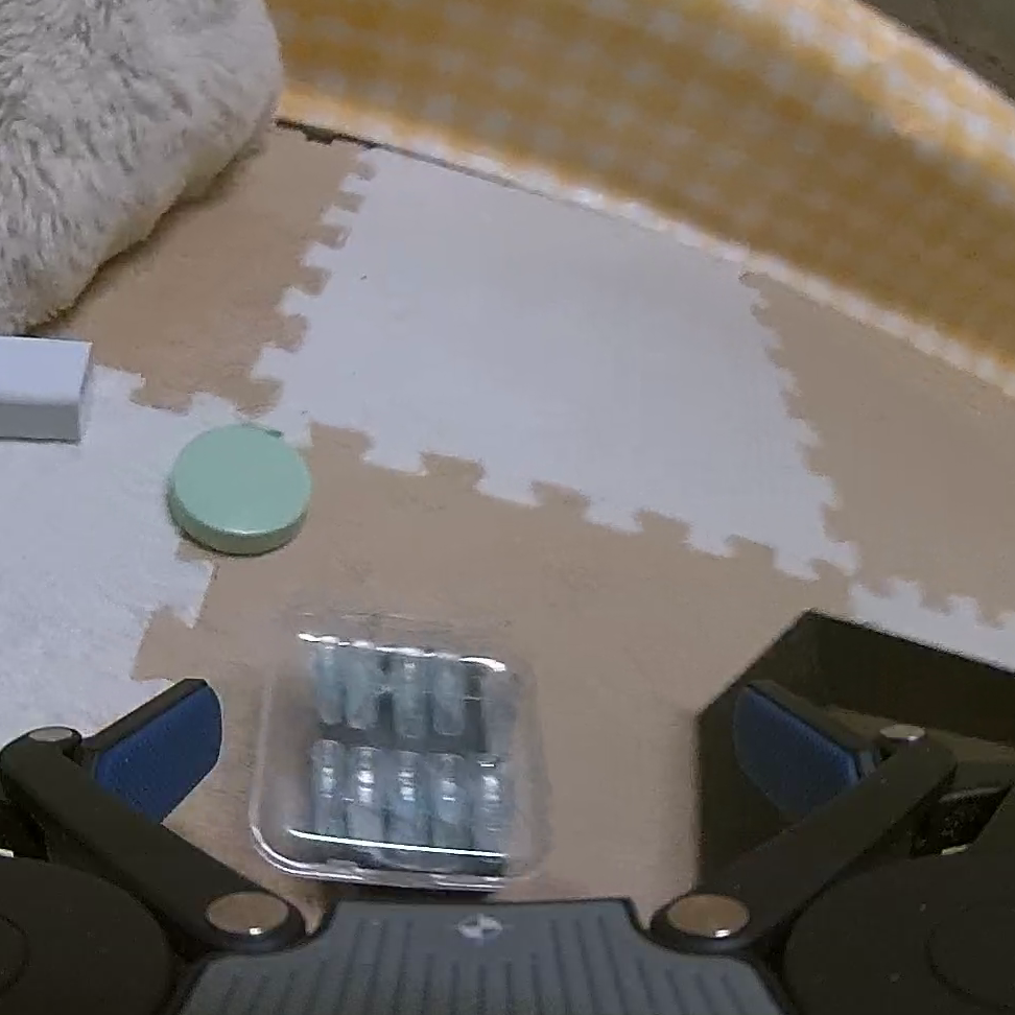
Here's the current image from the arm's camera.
[request] Which side of the photo is the pale green round lid not on, left or right?
[reply] Right
[request] Which half of the picture would contain the pale green round lid, left or right, after a flip that keeps the left and right edges where they are?
[reply] Left
